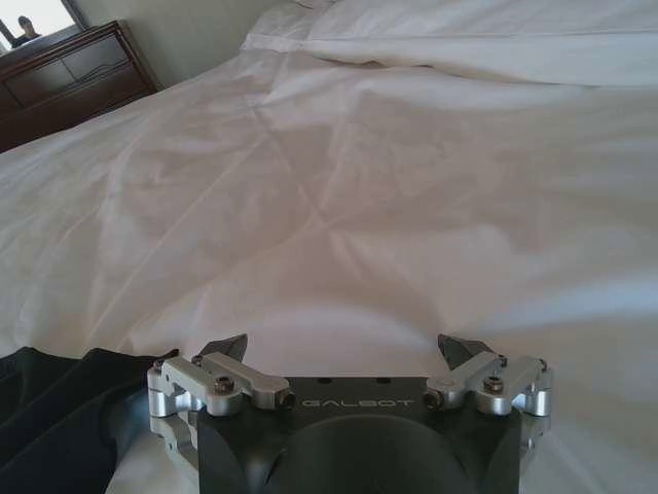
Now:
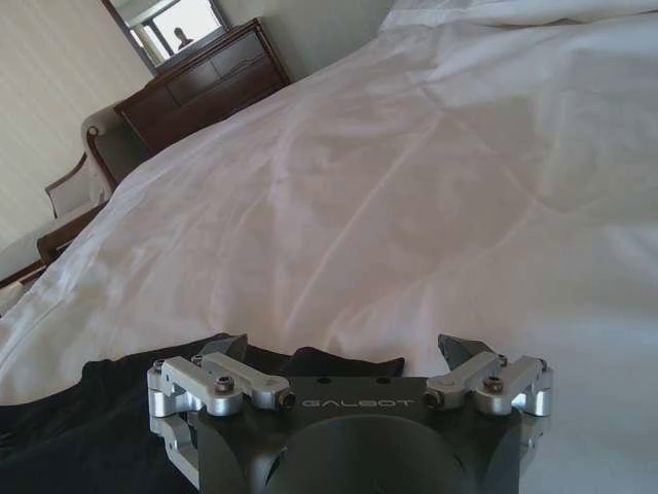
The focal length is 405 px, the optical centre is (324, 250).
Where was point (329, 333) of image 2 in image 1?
[126, 336]
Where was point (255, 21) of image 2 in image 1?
[115, 24]
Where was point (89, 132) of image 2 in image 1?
out of view
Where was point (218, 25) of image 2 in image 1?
[72, 22]
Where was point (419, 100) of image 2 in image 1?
[250, 122]
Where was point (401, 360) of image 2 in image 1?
[174, 352]
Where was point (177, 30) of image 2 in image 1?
[22, 19]
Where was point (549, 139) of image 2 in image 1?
[334, 162]
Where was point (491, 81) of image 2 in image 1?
[307, 110]
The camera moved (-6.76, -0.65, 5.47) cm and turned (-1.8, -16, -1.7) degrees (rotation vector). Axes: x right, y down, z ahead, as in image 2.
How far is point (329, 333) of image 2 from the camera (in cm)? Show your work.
Same point in image 1: (126, 336)
Lens distortion: small
Without the rotation = (126, 336) rotated by (1.8, 16, 1.7) degrees = (251, 312)
Shift in x = 251 - 329 = -78 px
Pixels from centre = 251 - 324 = -73 px
Depth = (focal length × move right - pixels from centre × move ahead) / shift = (405 × (-6.76) - (-73) × 5.47) / (-78) = (-2737.8 - (-399.31)) / (-78) = -2338.49 / (-78) = 30.0 cm
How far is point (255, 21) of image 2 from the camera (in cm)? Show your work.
Same point in image 1: (115, 24)
Lens distortion: small
Without the rotation = (115, 24) rotated by (1.8, 16, 1.7) degrees = (247, 25)
Shift in x = 247 - 255 = -8 px, too small to triangulate
Depth ≈ 254.4 cm
